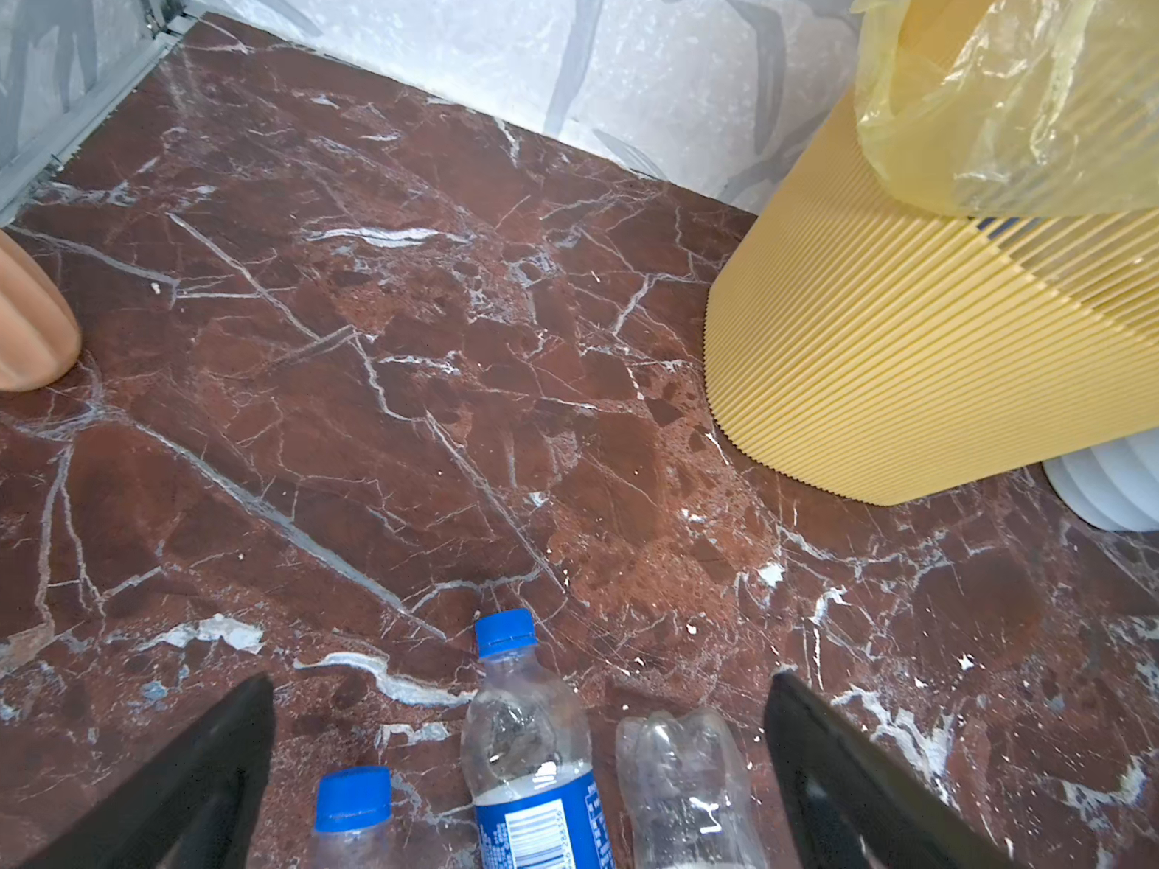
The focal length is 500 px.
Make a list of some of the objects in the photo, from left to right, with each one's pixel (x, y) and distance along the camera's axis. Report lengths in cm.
clear plastic bottle: [353, 830], 19.6 cm
clear plastic bottle: [526, 752], 21.4 cm
clear plastic bottle: [684, 782], 22.9 cm

